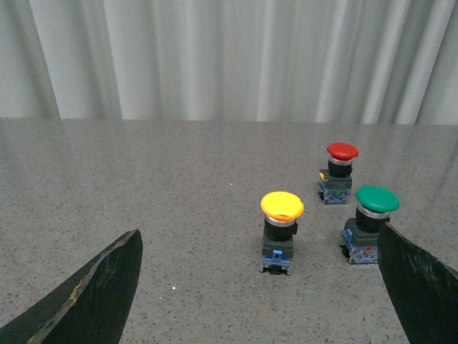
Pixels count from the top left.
* **fingertips to the green-capped button at (x=376, y=198) along approach axis:** 145 millimeters.
* **the red-capped button at (x=340, y=150) sideways correction:** Right: 132 millimeters.
* **lateral gap to the green-capped button at (x=376, y=198):** Right: 131 millimeters.
* **the yellow button at (x=282, y=206) left-right relation to gripper:** Right.
